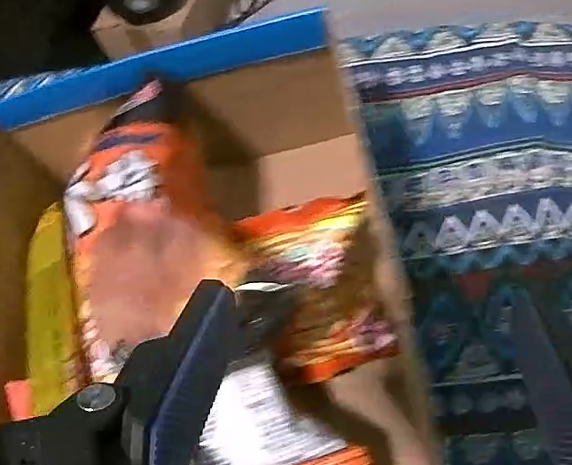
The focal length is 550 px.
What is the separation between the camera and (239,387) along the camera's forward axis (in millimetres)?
238

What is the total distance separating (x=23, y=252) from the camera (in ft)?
1.045

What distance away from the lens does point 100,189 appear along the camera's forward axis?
9.25 inches

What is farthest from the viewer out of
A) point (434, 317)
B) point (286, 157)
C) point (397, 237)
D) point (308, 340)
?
point (286, 157)

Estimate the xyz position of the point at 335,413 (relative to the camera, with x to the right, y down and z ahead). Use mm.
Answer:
(24, 96, 278)

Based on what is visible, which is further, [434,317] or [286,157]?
[286,157]

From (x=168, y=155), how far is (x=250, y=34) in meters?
0.072

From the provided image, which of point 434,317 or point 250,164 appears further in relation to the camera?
point 250,164

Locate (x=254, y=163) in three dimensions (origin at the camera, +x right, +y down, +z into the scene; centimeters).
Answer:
(-2.1, -4.4, 35.4)

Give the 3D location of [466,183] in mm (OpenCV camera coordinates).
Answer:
(104, -27, 302)

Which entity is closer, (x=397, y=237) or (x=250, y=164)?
(x=397, y=237)

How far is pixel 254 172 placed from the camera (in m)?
0.352

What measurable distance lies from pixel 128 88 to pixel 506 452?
277 millimetres

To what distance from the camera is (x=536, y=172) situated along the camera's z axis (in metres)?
0.283

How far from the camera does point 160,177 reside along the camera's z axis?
24.3 cm

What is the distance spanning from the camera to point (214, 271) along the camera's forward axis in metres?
0.197

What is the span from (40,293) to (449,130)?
26.3 centimetres

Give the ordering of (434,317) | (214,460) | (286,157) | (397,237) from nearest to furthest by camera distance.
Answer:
(214,460)
(434,317)
(397,237)
(286,157)

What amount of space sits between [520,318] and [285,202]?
240mm

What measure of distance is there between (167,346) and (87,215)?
0.477ft

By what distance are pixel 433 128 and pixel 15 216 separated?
0.888 ft

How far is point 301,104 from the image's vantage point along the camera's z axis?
12.10 inches

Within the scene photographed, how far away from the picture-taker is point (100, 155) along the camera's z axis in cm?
24.5
